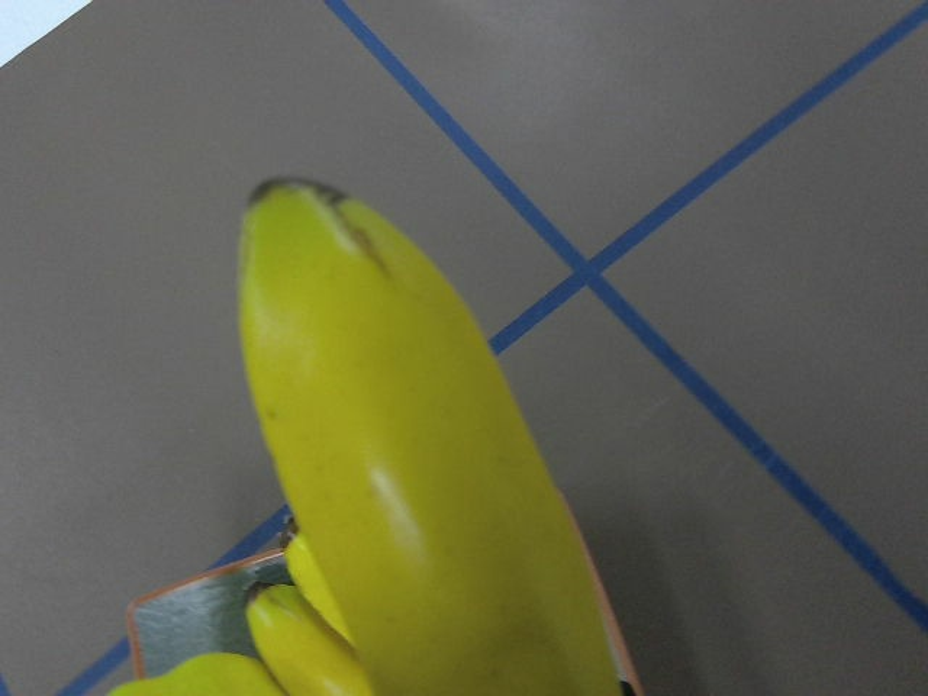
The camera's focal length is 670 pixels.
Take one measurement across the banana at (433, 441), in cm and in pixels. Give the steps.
Physical size ≈ 4.3 cm
Opposite edges: (291, 506), (516, 404)
Size in the image = √((516 − 291)² + (506 − 404)²) = 247 px
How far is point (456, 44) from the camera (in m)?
0.415
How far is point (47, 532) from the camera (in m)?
0.396
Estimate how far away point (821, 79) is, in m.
0.363
